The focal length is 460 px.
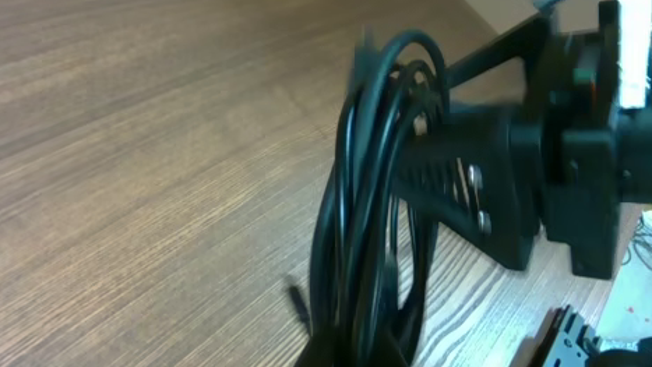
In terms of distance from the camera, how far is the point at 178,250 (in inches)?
16.77

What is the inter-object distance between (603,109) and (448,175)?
0.056m

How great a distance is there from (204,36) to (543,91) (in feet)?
1.631

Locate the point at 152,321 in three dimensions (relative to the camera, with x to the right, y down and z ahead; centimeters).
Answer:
(-14.5, 11.6, 38.9)

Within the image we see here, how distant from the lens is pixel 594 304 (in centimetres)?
58.9

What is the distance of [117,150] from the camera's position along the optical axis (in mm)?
453

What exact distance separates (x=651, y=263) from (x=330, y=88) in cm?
209.8

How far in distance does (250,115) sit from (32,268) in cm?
26.0

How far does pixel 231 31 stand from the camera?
584mm

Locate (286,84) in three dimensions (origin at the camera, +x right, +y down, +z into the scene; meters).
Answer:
(-0.048, -0.125, 0.576)

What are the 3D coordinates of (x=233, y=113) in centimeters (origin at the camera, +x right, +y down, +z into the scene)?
(-10.4, -7.9, 52.4)

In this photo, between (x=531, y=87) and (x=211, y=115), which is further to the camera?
(x=211, y=115)

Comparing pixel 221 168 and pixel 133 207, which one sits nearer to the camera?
pixel 133 207

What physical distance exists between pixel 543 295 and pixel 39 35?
0.651m

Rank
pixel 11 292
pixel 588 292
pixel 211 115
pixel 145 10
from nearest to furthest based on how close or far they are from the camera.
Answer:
pixel 11 292, pixel 211 115, pixel 145 10, pixel 588 292

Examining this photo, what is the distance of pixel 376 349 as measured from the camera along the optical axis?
79 mm

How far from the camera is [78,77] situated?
0.476 m

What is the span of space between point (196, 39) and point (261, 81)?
0.092 metres

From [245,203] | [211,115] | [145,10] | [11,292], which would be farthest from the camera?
[145,10]

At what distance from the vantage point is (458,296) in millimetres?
514

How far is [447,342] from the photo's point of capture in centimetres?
48.0

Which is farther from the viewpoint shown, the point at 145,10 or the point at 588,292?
the point at 588,292

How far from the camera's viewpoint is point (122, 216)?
1.387ft
